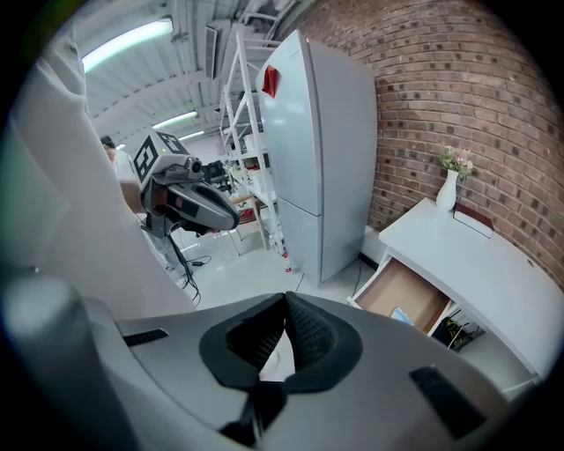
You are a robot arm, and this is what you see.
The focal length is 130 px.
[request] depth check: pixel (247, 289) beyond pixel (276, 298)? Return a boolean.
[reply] true
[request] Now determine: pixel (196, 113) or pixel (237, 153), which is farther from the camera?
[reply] pixel (196, 113)
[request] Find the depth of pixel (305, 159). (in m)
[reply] 0.61 m
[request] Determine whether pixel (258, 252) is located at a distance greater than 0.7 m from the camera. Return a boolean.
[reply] true
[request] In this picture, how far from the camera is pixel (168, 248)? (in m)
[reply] 1.26 m
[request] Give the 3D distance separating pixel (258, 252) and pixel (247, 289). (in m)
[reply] 0.51 m
